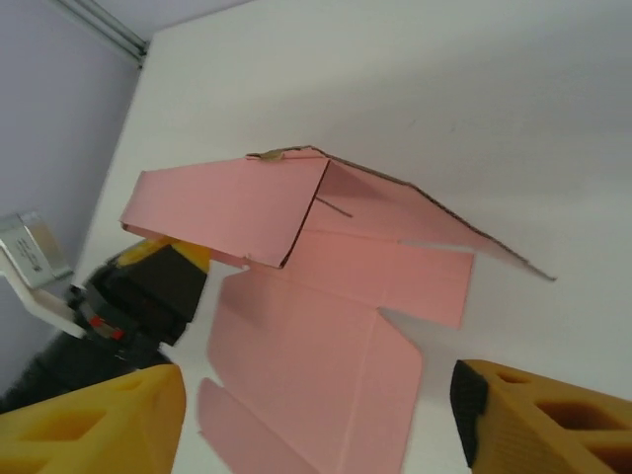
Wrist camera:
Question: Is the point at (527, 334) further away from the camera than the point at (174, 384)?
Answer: yes

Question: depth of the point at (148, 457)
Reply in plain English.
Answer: Somewhere near 76 mm.

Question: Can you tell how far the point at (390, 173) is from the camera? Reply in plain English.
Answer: Roughly 381 mm from the viewpoint.

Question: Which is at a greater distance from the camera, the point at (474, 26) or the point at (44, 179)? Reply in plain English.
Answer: I think the point at (44, 179).

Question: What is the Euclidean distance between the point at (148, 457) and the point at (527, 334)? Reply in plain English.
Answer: Best guess: 285 mm.

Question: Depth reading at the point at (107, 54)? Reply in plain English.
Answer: The depth is 700 mm.

